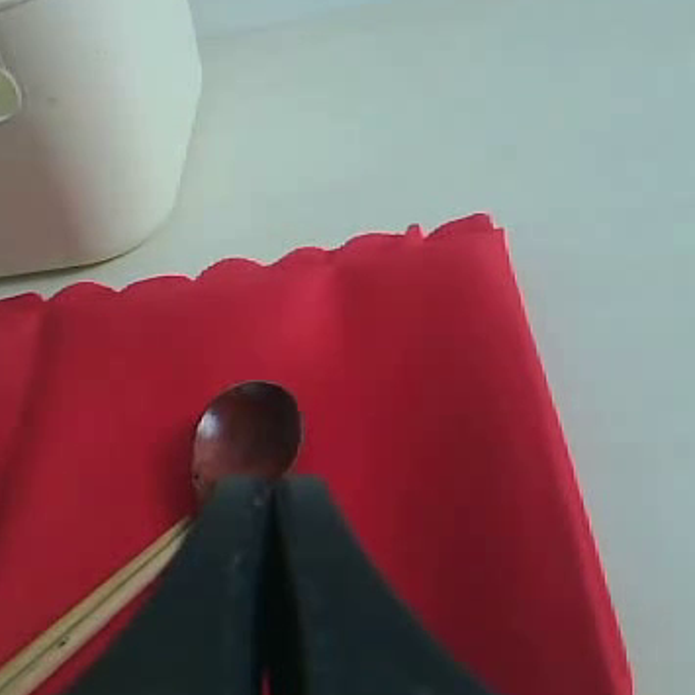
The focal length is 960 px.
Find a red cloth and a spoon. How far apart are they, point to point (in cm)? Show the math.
Red cloth: pixel (398, 337), depth: about 38.3 cm
Spoon: pixel (247, 435), depth: about 35.6 cm
Offset across the image: about 6.9 cm
Depth offset = 38.3 - 35.6 = 2.7 cm
Distance = sqrt(offset across the image^2 + depth offset^2) = sqrt(6.9^2 + 2.7^2) = 7.4 cm
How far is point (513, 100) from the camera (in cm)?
52.8
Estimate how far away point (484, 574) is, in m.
0.29
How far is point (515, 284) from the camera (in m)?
0.40
